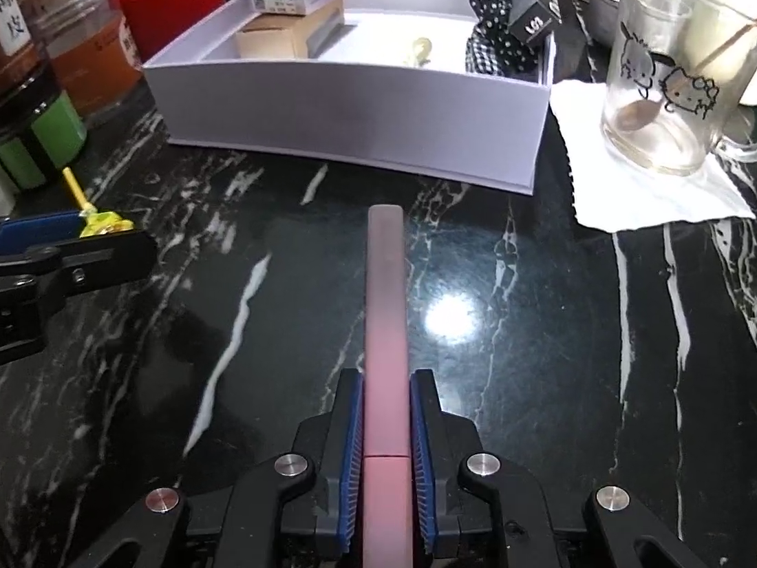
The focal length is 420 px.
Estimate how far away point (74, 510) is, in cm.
11.5
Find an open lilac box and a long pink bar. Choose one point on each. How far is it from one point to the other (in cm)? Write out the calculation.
Open lilac box: at (368, 124), depth ≈ 19.1 cm
Long pink bar: at (387, 323), depth ≈ 12.4 cm
Difference across the image ≈ 8.5 cm
Depth difference = 19.1 − 12.4 = 6.7 cm
Distance = √(difference across the image² + depth difference²) = √(8.5² + 6.7²) = 10.8 cm
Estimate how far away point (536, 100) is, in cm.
15.4
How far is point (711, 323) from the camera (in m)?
0.146
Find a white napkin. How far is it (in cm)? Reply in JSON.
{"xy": [643, 186], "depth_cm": 19.1}
